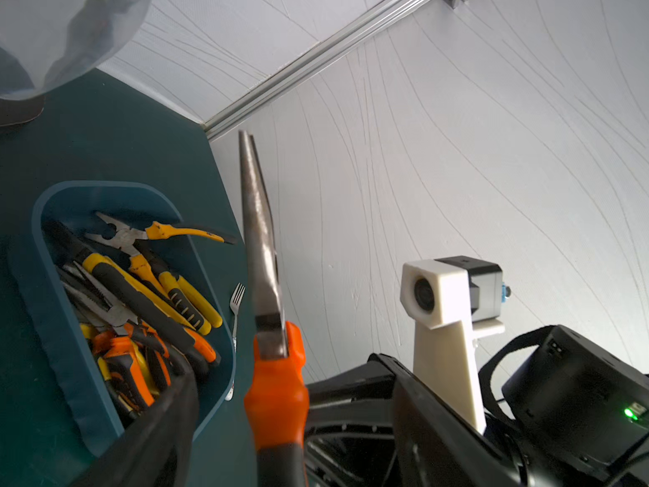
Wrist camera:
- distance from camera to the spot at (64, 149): 29.0 cm
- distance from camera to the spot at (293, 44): 54.7 cm
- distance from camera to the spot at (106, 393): 19.5 cm
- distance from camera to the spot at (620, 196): 50.5 cm
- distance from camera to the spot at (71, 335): 18.9 cm
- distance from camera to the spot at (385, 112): 58.0 cm
